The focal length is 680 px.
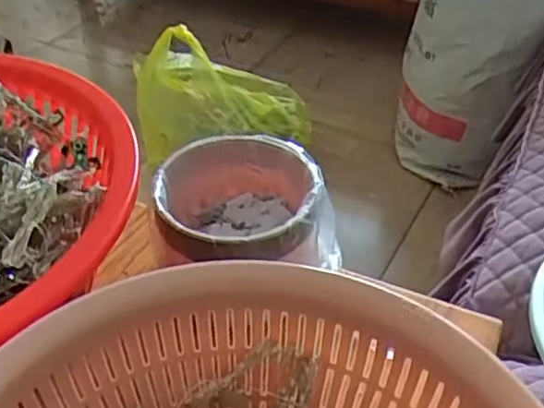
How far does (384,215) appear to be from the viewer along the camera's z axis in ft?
4.901

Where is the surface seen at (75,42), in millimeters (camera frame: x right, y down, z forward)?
(-550, -454, 1876)

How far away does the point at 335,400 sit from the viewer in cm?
38.2

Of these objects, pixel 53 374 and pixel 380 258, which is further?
pixel 380 258

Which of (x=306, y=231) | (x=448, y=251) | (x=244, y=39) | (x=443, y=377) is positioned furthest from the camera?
(x=244, y=39)

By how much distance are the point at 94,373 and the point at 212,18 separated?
1.703 metres

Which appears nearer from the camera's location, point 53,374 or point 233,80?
point 53,374

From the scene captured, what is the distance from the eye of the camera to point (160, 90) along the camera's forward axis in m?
1.296

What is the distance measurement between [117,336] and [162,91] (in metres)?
0.988

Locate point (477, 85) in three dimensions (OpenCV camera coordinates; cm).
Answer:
(39.7, -22.9, 131.9)

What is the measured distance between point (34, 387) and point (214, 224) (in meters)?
0.219

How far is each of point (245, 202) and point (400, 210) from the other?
3.192ft

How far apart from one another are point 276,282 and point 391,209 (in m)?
1.144

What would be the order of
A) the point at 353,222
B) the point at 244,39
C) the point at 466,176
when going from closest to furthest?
the point at 353,222, the point at 466,176, the point at 244,39

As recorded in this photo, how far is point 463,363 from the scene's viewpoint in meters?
0.324

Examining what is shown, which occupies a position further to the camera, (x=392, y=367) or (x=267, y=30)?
(x=267, y=30)

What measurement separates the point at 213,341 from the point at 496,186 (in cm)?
53.4

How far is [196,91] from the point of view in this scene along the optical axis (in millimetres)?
1275

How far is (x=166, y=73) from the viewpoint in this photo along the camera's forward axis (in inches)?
50.84

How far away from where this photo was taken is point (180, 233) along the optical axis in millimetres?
440

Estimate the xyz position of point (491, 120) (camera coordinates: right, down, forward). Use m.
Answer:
(0.421, -0.160, 1.314)

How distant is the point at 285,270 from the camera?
14.32 inches

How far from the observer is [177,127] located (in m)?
1.334
